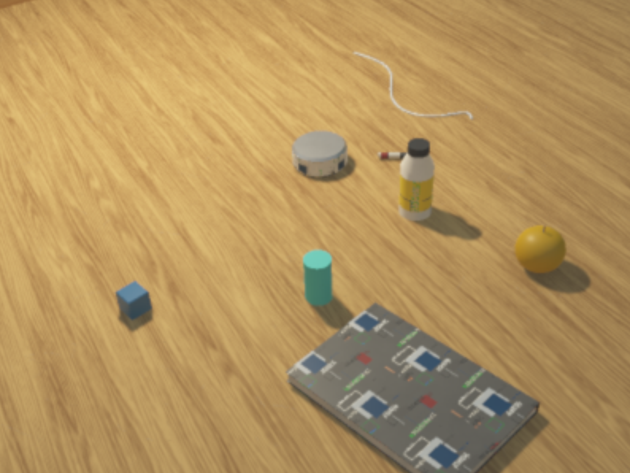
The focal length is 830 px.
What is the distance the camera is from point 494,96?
1442 millimetres

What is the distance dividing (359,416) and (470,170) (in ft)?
1.681

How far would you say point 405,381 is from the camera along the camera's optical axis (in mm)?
937

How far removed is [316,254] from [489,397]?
0.271m

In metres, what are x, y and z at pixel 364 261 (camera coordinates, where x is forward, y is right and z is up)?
(1.124, 0.066, -0.033)

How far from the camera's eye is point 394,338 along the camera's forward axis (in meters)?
0.989

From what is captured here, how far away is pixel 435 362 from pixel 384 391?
0.073 metres

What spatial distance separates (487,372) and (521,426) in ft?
0.231

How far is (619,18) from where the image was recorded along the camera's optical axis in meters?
1.643

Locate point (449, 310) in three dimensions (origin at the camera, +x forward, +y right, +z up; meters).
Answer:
(1.047, 0.167, -0.092)

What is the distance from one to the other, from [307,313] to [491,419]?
269 millimetres

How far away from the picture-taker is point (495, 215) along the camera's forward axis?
1.191 m

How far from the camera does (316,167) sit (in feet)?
4.141

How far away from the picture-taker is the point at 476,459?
85.5 centimetres

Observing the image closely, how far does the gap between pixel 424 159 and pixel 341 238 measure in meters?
0.155

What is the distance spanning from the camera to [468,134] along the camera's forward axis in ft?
4.444

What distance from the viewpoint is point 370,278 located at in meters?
1.096

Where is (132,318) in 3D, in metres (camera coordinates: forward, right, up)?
(1.044, -0.234, -0.105)
